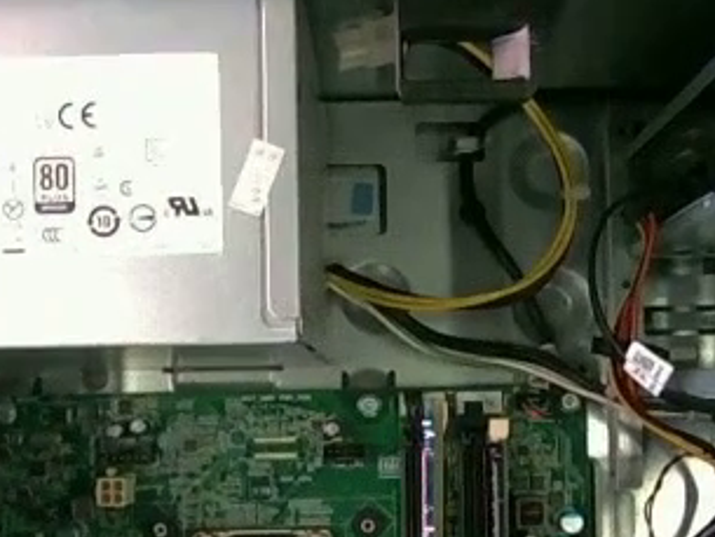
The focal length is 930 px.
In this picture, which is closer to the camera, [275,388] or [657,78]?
[657,78]

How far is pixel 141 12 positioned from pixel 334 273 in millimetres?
138

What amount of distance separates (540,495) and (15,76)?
22.0 cm

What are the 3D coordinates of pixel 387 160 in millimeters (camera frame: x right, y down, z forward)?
(12, -39, 355)

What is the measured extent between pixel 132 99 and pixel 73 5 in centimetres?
2.3

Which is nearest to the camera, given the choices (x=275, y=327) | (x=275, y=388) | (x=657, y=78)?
(x=275, y=327)

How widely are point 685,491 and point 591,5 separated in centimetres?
19.2

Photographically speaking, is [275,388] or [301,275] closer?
[301,275]

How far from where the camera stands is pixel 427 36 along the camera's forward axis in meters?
0.208

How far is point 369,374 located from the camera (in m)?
0.342

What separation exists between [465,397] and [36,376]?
157 millimetres

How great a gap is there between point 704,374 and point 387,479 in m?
0.125

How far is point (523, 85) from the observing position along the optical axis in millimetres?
204

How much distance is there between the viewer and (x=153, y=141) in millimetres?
201

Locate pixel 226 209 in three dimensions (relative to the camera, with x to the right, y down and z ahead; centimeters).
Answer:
(-2.7, -1.2, 19.9)

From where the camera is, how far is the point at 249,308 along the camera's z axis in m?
0.196

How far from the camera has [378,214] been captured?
355mm

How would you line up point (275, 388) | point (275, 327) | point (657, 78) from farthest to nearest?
point (275, 388) → point (657, 78) → point (275, 327)

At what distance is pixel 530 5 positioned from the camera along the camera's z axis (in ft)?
0.671

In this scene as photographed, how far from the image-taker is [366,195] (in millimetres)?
353

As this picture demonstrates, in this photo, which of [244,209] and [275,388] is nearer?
[244,209]

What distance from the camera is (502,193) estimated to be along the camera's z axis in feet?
1.157

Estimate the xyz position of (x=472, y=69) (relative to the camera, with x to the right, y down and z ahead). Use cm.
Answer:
(2.6, -4.4, 21.4)
